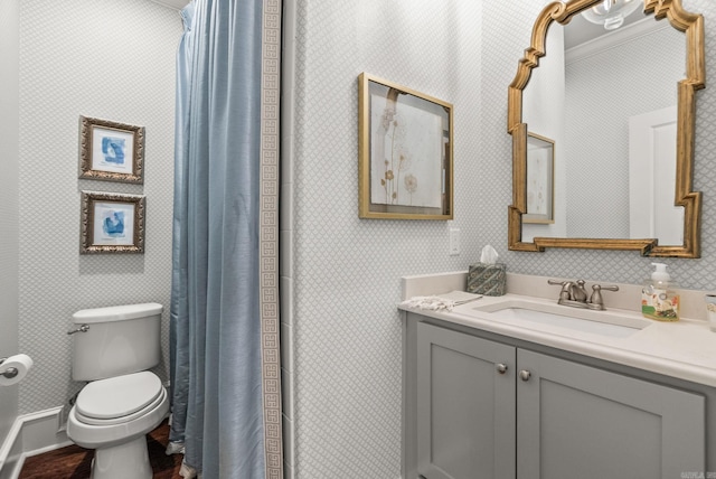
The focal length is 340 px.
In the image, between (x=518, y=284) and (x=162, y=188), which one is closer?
(x=518, y=284)

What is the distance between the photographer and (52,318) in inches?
72.1

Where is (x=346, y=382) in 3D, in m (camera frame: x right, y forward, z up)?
(-0.04, 1.25, -0.52)

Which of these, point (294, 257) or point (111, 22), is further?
point (111, 22)

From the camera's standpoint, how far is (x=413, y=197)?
4.68ft

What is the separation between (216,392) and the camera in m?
1.27

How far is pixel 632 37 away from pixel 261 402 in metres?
1.89

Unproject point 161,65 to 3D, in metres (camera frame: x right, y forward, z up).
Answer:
(-1.22, 2.14, 1.09)

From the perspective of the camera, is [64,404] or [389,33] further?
[64,404]

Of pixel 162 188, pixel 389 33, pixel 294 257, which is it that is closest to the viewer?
pixel 294 257

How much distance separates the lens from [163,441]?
1928mm

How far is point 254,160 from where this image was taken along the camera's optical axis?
1.19 m

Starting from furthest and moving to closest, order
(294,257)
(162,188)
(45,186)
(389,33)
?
(162,188), (45,186), (389,33), (294,257)

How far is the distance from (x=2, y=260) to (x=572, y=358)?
2.20 metres

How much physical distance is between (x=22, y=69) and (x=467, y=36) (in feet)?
7.35

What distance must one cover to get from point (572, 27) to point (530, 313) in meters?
1.20

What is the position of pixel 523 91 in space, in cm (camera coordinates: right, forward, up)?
(75, 156, 68)

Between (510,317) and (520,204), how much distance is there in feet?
1.68

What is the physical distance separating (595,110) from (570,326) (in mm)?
861

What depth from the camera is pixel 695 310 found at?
1.13 meters

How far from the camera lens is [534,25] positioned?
4.98 ft

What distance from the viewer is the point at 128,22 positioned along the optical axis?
6.68 ft

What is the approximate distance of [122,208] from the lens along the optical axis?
6.58ft
